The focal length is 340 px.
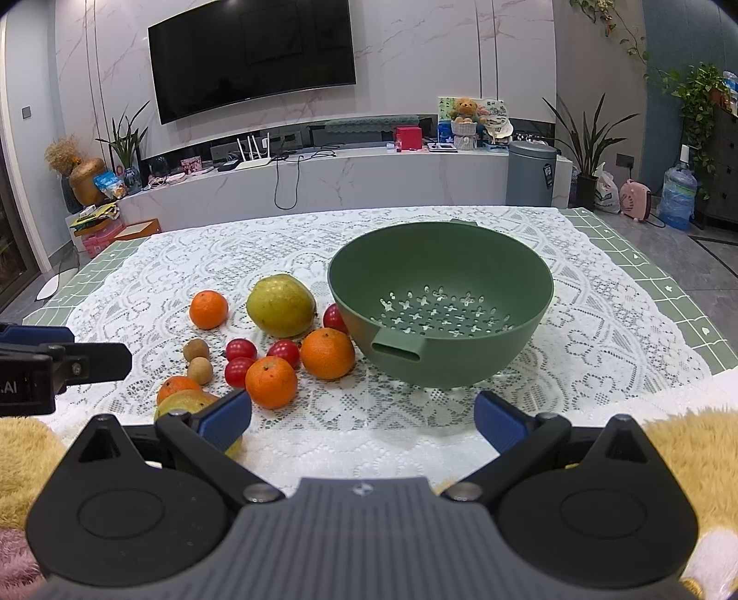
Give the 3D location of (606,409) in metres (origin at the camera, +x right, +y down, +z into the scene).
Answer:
(0.212, 0.086, 0.239)

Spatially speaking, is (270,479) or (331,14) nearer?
(270,479)

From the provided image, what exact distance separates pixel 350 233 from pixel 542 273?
35.3cm

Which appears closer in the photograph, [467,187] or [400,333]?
[400,333]

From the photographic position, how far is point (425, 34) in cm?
143.4

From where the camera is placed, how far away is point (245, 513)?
0.05 m

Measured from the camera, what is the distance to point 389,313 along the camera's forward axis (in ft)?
1.23

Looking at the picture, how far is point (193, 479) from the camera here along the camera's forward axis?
5.5cm

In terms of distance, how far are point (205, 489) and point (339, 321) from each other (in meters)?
0.29

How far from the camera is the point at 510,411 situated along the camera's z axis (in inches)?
4.23

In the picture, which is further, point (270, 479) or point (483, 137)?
point (483, 137)

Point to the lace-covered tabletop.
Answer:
(599, 332)

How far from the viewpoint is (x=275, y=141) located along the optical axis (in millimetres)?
1831

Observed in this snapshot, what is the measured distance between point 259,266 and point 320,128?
1.68 meters

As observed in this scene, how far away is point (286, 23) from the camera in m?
1.35

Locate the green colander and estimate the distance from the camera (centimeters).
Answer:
[441,300], 38.6 centimeters

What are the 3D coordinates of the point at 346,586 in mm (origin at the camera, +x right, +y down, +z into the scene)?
(-2, 36, 35)

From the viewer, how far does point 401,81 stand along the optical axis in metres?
1.62

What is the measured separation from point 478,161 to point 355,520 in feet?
6.16
